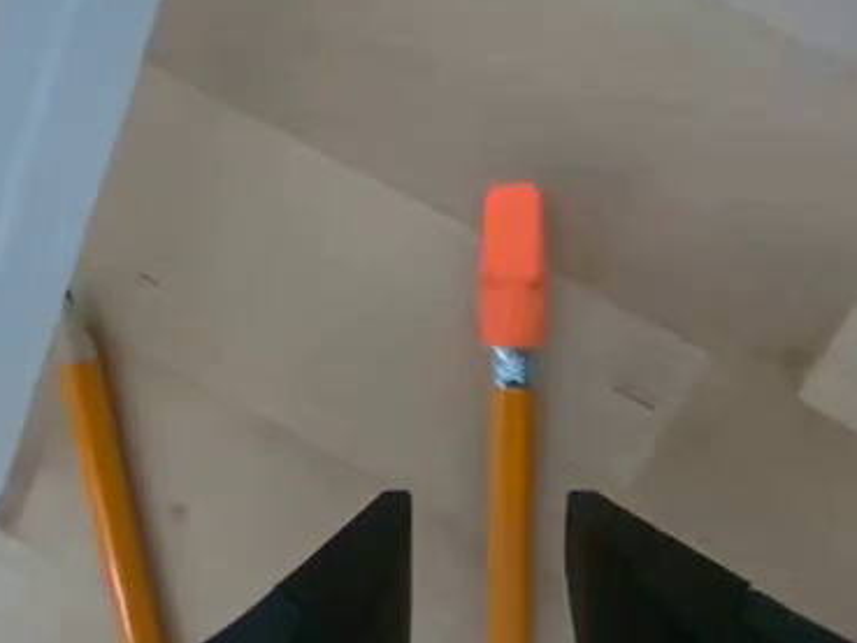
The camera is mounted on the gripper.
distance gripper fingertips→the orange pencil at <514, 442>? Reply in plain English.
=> The distance separating the orange pencil at <514, 442> from the fingertips is 0.8 inches.
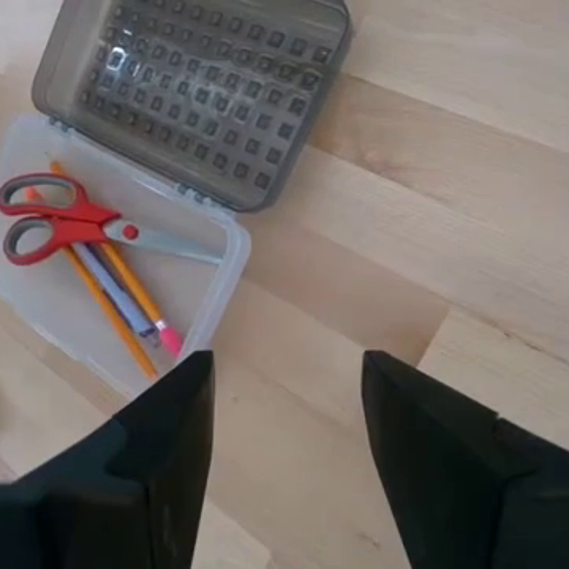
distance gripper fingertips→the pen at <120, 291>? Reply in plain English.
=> The distance separating the pen at <120, 291> from the fingertips is 10.8 inches.
